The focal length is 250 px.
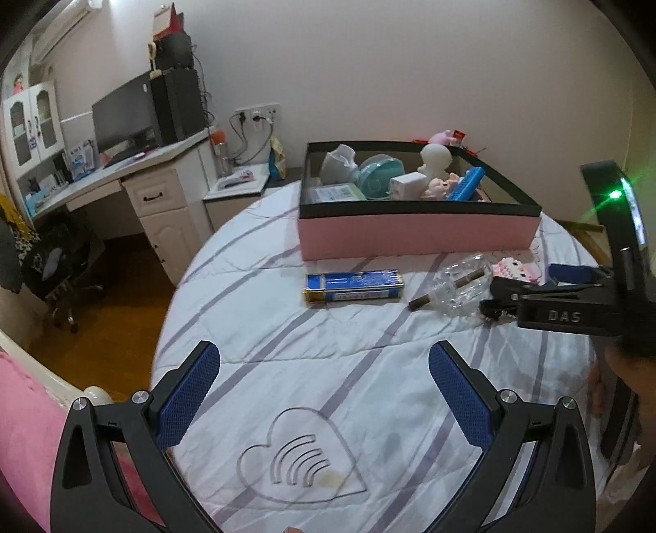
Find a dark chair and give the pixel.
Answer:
[53,263]

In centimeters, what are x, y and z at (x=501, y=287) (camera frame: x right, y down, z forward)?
(13.7, 1.3, 15.7)

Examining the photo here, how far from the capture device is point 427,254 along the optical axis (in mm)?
236

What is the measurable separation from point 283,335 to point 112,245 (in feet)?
7.764

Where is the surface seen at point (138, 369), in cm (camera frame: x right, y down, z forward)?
(-82.6, 44.8, 85.2)

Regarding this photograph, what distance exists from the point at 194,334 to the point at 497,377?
0.225 metres

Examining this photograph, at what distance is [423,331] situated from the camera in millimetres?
168

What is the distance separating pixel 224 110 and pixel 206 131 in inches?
7.15

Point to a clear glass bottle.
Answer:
(463,287)

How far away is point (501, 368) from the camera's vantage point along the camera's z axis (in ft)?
0.442

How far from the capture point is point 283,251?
24.8cm

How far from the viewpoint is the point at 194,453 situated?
10.7 cm

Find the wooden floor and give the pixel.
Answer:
(103, 312)

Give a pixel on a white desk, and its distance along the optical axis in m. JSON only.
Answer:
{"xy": [135, 181], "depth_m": 0.800}

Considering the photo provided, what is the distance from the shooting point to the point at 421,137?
120.8 centimetres

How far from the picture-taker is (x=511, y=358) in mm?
138

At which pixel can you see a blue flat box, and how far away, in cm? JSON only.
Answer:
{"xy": [354, 286], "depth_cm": 19.2}

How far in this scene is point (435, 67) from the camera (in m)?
0.922

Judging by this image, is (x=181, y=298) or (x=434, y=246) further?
(x=434, y=246)

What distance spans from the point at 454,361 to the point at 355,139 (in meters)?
1.376

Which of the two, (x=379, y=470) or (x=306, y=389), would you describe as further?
(x=306, y=389)
